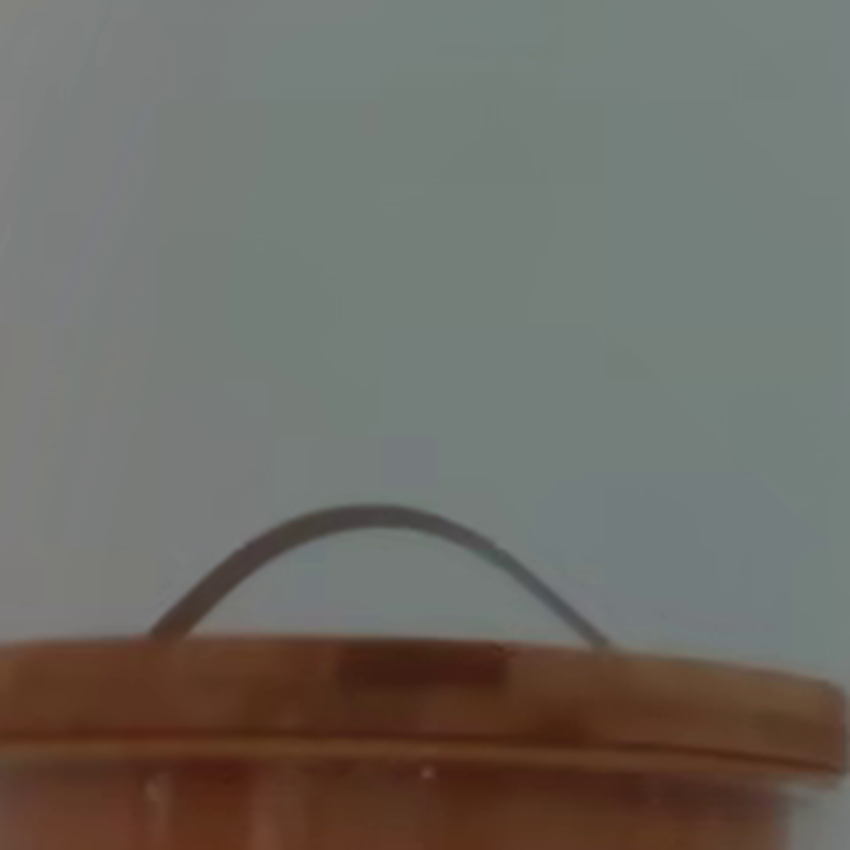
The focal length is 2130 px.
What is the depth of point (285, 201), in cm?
48.8
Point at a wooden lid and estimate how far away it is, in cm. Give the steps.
Location: (110, 697)
Opposite edges: (375, 752), (378, 637)
Size in pixels = sqrt((378 - 375)^2 + (752 - 637)^2) = 115 px
Physical size ≈ 1.5 cm
Depth = focal length * physical size / size in pixels = 2130 * 1.5 / 115 = 27.8 cm
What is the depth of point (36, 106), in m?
0.477
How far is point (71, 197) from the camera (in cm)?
47.3
